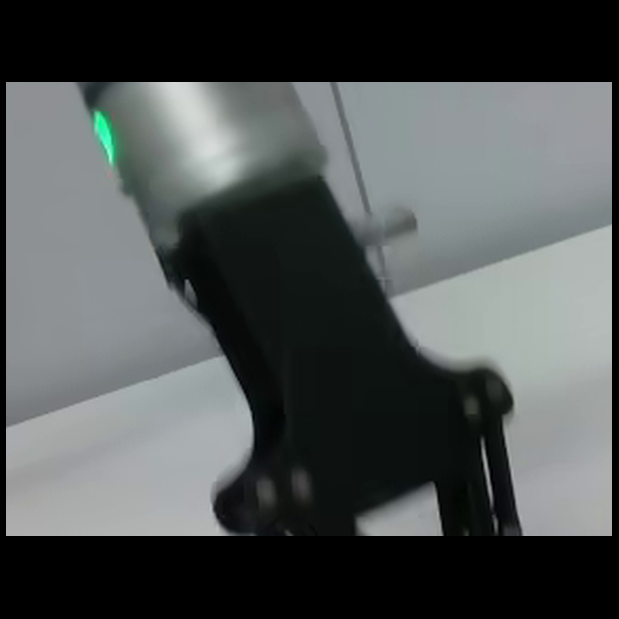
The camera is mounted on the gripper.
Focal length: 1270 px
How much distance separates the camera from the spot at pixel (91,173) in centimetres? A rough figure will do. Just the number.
76
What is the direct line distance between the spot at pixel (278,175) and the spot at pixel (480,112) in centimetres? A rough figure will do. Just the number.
46
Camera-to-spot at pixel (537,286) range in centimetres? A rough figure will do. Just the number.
75
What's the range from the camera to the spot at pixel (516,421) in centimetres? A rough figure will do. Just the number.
61
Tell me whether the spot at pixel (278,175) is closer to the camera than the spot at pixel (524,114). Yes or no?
Yes.
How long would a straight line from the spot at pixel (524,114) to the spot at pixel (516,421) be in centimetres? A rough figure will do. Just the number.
27
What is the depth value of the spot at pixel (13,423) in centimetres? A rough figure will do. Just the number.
80
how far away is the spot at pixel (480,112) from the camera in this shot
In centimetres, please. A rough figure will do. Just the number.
80
